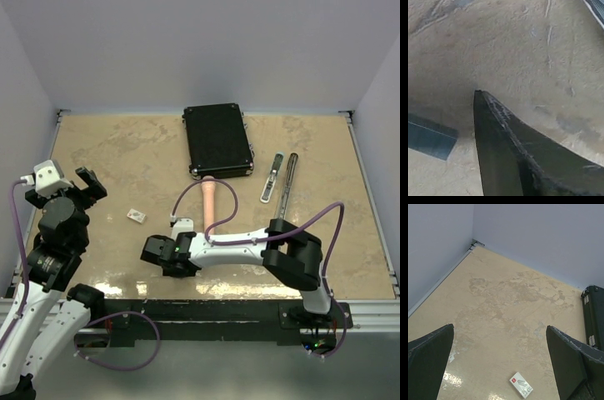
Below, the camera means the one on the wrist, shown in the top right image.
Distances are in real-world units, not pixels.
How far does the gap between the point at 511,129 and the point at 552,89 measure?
0.051m

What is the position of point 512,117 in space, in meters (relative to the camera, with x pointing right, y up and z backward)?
(0.002, -0.006, -0.117)

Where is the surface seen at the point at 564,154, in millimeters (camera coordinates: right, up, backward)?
(13, -12, -93)

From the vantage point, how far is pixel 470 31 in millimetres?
137

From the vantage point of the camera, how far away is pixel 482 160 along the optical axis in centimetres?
13.6

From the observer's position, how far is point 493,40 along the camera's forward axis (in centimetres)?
14.0

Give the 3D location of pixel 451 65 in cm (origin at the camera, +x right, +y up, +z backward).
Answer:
(-2.0, 1.2, -14.4)

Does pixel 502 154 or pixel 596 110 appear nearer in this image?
pixel 502 154

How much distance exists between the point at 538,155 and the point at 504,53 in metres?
0.061

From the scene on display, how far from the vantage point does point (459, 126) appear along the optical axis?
6.27 inches

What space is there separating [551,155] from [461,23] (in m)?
0.064

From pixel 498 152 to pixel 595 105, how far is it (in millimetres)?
65

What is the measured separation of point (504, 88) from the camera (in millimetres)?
151

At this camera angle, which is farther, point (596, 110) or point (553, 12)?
point (596, 110)

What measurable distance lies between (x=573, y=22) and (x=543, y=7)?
1.2cm

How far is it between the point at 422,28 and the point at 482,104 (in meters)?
0.034

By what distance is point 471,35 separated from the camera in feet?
0.453

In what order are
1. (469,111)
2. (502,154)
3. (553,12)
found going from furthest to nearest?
(469,111)
(553,12)
(502,154)

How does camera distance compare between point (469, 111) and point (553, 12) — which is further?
point (469, 111)

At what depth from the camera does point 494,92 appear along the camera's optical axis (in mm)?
152

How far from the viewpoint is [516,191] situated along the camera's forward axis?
8.4cm

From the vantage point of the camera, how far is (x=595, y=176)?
75 millimetres

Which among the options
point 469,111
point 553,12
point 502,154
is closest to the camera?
point 502,154
